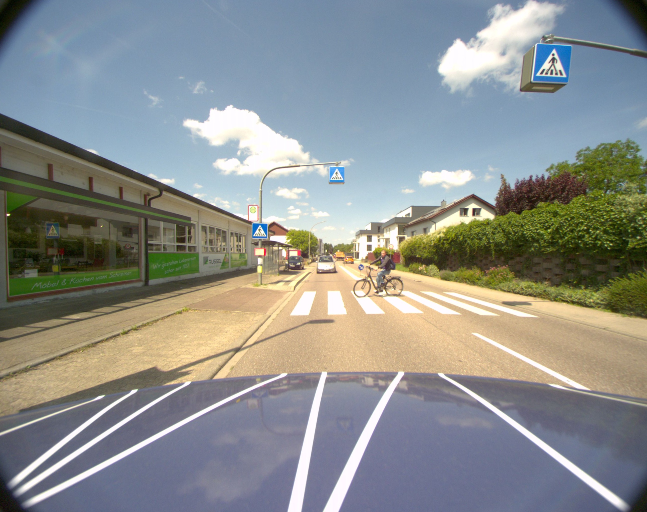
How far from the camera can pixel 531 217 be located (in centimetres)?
956

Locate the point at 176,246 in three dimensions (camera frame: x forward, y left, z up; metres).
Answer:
(12.45, 8.10, 0.68)

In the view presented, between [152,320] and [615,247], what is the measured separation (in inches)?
508

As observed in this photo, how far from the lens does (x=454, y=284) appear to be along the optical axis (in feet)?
44.1

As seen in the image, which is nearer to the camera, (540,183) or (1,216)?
(1,216)

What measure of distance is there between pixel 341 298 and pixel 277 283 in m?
4.75

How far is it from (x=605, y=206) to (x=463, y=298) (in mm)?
4979

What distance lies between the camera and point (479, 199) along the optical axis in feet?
109

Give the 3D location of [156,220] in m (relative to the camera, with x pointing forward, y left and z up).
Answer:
(8.08, 5.98, 1.34)

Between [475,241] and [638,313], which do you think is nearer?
[638,313]

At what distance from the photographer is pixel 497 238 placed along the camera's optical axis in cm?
1130

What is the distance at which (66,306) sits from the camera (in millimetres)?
6724

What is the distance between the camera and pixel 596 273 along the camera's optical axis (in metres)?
7.60

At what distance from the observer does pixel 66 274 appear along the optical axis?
8.97m

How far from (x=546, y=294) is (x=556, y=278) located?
67.3 inches

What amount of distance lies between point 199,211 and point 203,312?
33.7 feet

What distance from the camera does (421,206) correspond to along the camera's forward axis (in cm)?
5685

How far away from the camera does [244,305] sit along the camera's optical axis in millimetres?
7383

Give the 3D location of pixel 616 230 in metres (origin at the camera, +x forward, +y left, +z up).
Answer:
(6.66, -8.56, 0.83)

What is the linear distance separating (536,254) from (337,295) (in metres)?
8.54

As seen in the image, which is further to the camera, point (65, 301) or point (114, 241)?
point (114, 241)

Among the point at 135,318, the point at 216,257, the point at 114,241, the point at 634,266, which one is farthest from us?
the point at 216,257

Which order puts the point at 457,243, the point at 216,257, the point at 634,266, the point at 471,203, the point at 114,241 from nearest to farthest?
1. the point at 634,266
2. the point at 114,241
3. the point at 457,243
4. the point at 216,257
5. the point at 471,203
